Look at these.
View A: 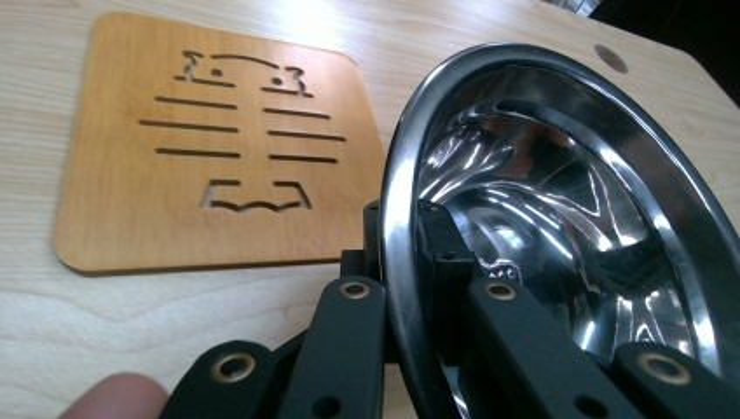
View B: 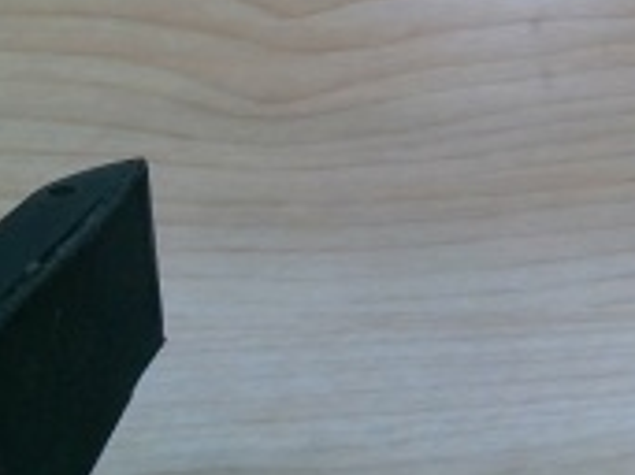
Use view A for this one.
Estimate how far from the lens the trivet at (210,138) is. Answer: 174 millimetres
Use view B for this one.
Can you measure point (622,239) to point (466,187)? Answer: 32 millimetres
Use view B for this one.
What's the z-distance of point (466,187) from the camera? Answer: 160 millimetres
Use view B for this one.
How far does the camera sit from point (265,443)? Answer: 138 millimetres
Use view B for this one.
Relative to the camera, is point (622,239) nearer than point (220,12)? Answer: yes
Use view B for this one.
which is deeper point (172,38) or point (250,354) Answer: point (172,38)
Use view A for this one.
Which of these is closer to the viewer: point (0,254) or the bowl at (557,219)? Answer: point (0,254)
